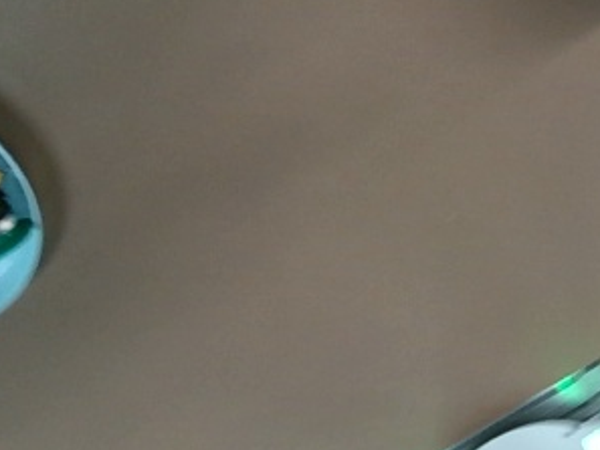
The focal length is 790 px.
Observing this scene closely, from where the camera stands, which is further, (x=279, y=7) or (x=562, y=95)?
(x=562, y=95)

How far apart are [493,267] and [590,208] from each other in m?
0.084

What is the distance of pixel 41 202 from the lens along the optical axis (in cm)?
51.1

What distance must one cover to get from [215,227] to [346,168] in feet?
0.314

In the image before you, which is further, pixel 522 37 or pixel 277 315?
pixel 277 315

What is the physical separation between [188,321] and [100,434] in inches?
5.05

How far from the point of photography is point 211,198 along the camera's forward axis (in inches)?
20.45

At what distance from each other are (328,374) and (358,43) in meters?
0.272

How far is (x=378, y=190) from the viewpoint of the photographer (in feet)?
1.728

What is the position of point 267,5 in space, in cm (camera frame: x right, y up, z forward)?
(-1.8, 12.6, 44.9)

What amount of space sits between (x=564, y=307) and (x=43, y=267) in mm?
383

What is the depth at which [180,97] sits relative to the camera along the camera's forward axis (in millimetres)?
478

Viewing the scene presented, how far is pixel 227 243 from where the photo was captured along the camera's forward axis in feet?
1.772

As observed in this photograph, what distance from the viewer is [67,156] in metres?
0.494

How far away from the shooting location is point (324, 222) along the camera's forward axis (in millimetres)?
538

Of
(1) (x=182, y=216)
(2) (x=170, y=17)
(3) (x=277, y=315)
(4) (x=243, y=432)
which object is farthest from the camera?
(4) (x=243, y=432)

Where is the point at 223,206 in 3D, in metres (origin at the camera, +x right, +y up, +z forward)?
(-0.049, 0.012, 0.524)

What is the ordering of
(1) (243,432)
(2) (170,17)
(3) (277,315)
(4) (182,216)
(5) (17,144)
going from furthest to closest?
1. (1) (243,432)
2. (3) (277,315)
3. (4) (182,216)
4. (5) (17,144)
5. (2) (170,17)

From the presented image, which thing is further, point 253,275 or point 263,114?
point 253,275

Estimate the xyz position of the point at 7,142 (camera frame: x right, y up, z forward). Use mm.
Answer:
(-171, 50, 486)

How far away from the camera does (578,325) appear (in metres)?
0.618

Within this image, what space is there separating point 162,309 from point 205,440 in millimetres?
138

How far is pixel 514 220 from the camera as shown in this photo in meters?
0.551
